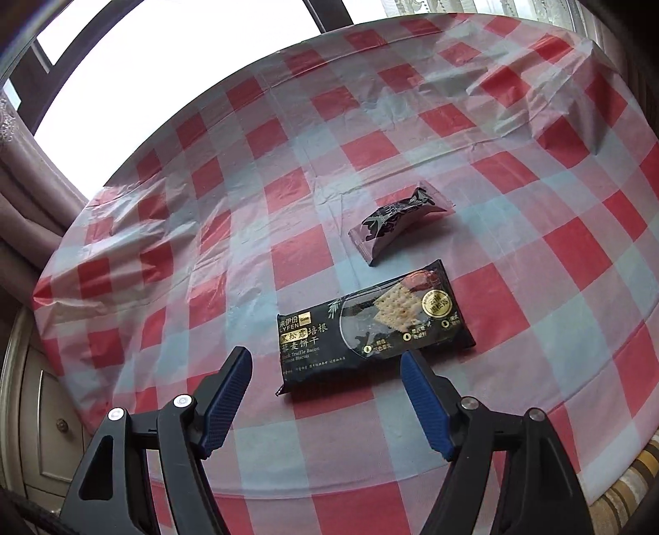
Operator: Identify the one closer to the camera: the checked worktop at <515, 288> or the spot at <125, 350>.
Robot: The checked worktop at <515, 288>
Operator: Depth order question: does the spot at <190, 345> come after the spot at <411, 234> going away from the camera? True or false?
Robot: True
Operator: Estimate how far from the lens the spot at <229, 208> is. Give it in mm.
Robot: 320mm
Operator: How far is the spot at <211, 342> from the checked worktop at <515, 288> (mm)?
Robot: 254mm
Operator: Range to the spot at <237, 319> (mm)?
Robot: 219mm
